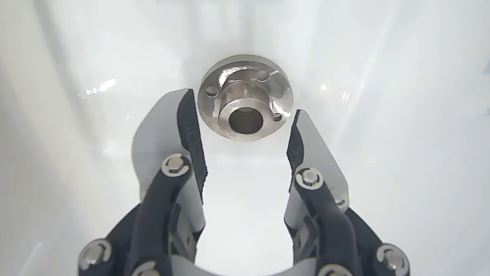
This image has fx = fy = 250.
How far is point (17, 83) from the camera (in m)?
0.14
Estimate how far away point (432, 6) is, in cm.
12.3
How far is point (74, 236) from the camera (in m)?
0.22
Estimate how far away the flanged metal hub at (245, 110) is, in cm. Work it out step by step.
True size ≈ 4.7 cm
Edges: (245, 55), (245, 141)
Apparent size = 141 − 55 = 86 px
Distance from the camera = focal length × true size ÷ apparent size = 250 × 4.7 ÷ 86 = 13.7 cm
